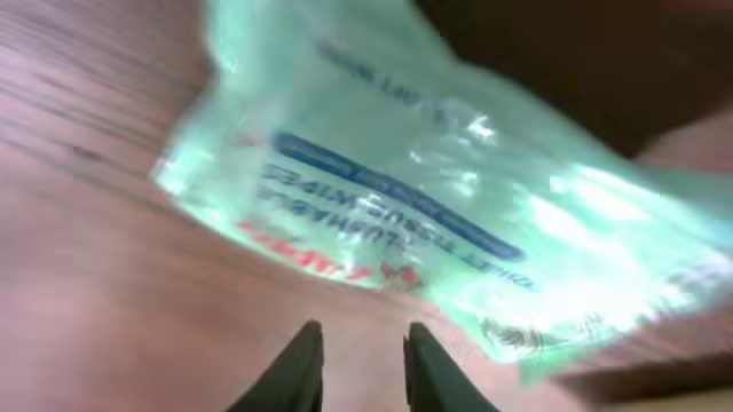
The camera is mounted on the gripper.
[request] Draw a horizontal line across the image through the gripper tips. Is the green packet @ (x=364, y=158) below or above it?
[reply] above
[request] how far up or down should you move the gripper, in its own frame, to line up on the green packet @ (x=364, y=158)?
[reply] up by 0.044 metres
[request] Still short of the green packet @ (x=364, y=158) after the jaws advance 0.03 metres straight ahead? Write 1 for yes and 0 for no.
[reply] 0
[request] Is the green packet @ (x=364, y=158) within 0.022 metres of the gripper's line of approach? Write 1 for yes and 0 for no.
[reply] 0
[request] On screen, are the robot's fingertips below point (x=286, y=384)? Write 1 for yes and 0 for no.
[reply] 0
